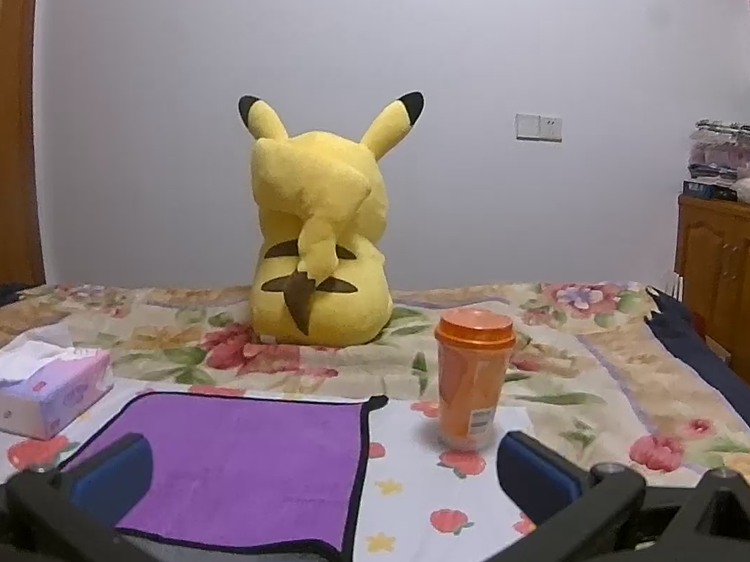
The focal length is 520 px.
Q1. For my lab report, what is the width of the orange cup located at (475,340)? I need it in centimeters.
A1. 6.5 cm.

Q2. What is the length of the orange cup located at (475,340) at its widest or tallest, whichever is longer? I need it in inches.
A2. 5.7 in.

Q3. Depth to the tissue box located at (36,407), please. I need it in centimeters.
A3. 50.1 cm.

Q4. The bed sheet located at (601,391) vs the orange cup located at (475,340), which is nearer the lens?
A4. The orange cup.

